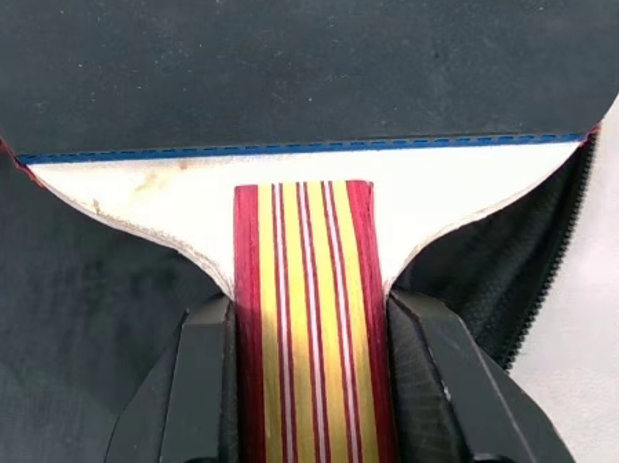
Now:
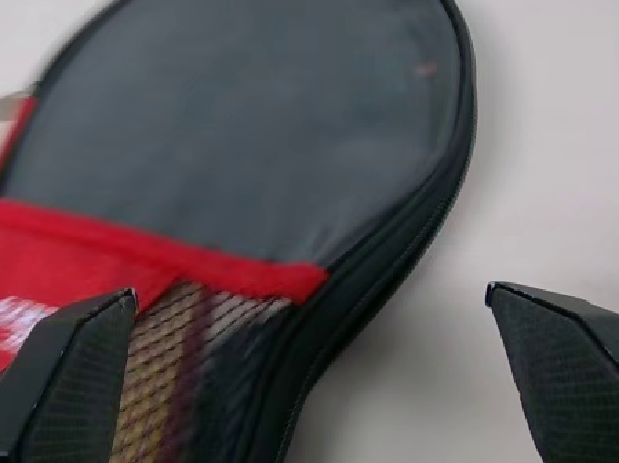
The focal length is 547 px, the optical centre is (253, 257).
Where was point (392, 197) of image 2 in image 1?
hidden
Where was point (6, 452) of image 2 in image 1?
on the gripper
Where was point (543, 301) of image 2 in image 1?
on the gripper
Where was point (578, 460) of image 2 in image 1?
on the gripper
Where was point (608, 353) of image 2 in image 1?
on the gripper
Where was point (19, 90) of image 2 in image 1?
out of view
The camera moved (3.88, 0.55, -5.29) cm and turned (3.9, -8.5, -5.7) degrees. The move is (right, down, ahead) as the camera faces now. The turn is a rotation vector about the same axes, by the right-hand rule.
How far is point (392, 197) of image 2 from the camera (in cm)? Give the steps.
Same point in image 1: hidden, so can't triangulate
Estimated depth ≈ 17.3 cm
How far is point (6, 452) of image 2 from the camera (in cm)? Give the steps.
Same point in image 1: it moves with the camera, so can't triangulate
Estimated depth ≈ 5.7 cm
